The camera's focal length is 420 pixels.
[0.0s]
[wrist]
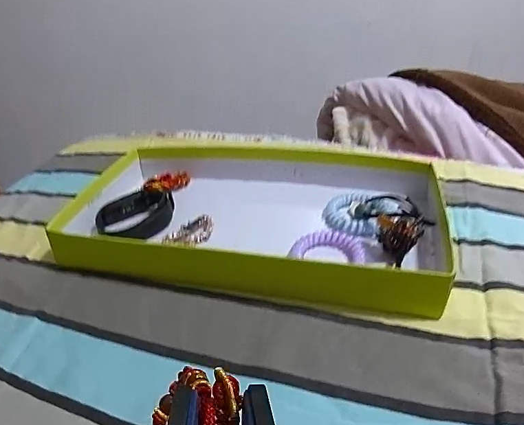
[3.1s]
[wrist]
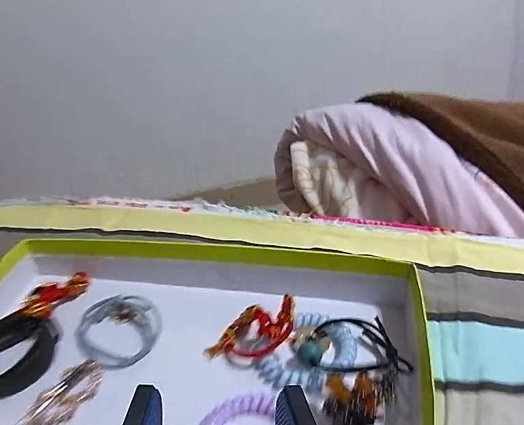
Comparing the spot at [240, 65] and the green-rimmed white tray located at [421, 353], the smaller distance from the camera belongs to the green-rimmed white tray located at [421, 353].
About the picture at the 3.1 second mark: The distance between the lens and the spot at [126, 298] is 268 mm.
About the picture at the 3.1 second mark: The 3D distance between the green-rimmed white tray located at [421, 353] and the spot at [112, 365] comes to 168 mm.
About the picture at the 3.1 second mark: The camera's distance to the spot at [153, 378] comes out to 210 mm.
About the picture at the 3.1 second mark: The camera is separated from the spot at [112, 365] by 218 mm.
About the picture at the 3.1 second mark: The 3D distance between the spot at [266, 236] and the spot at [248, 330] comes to 104 mm.
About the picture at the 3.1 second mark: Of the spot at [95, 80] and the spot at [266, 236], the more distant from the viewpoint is the spot at [95, 80].
